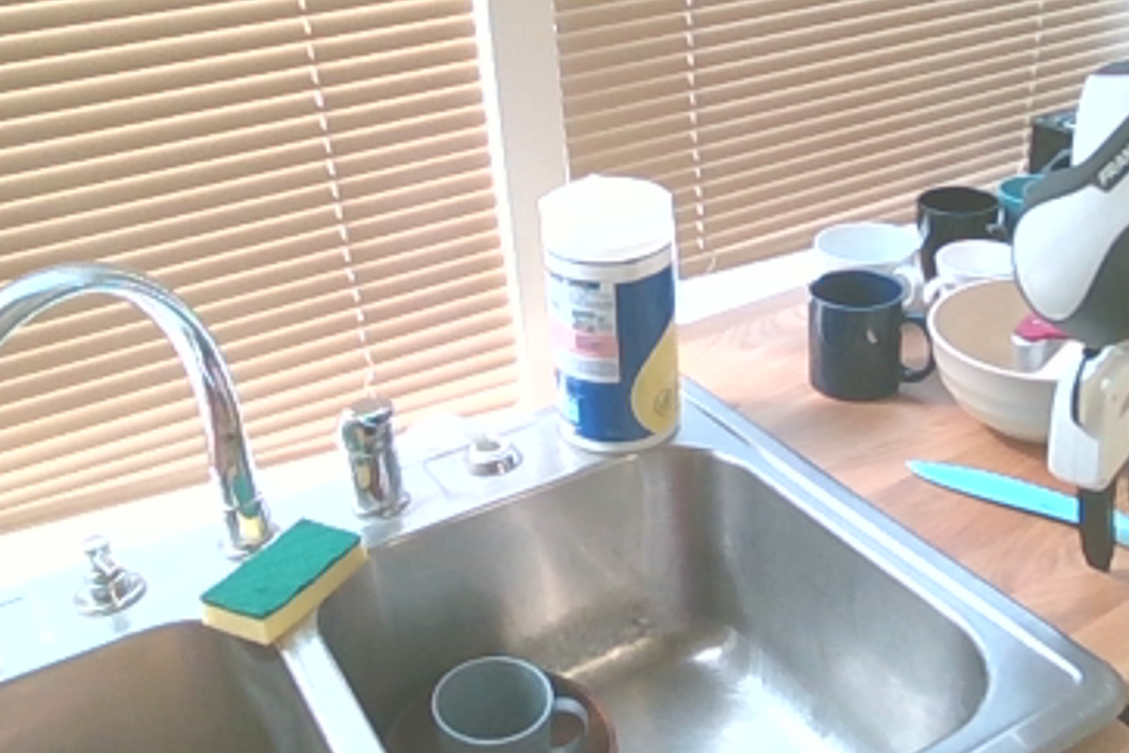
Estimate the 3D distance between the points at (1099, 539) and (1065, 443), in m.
0.110
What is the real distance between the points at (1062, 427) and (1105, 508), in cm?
8.9
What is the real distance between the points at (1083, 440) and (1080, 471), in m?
0.022
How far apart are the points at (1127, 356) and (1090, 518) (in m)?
0.124
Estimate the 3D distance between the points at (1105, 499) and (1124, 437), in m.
0.050
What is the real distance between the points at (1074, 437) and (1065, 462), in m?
0.019
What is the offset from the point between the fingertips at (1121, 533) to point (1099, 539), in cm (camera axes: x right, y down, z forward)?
-3.3, -0.6, -4.9
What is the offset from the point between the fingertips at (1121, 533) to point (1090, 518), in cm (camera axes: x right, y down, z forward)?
-4.2, -2.2, -5.5
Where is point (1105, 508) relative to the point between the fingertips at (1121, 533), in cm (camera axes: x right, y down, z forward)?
-3.6, -3.1, -6.8
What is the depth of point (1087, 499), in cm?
82.6
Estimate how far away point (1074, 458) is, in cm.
77.2
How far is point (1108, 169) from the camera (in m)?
0.619
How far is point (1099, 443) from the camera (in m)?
0.760
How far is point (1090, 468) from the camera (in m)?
0.767
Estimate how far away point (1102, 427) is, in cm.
75.8
